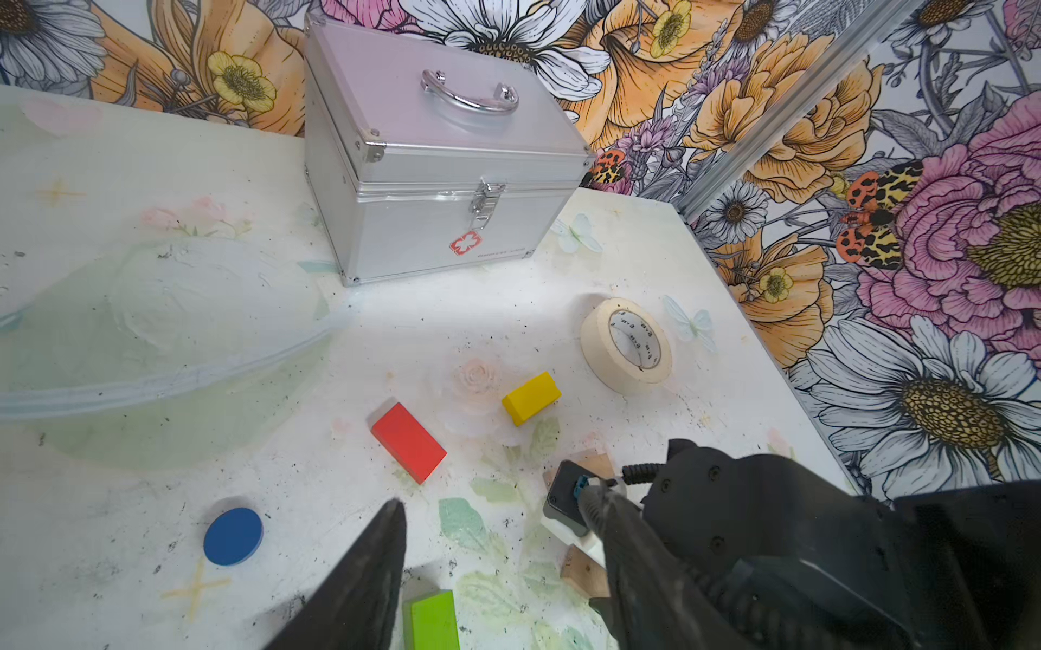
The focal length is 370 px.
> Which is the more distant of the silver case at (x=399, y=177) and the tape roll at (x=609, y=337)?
the tape roll
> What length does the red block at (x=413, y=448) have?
6.0 cm
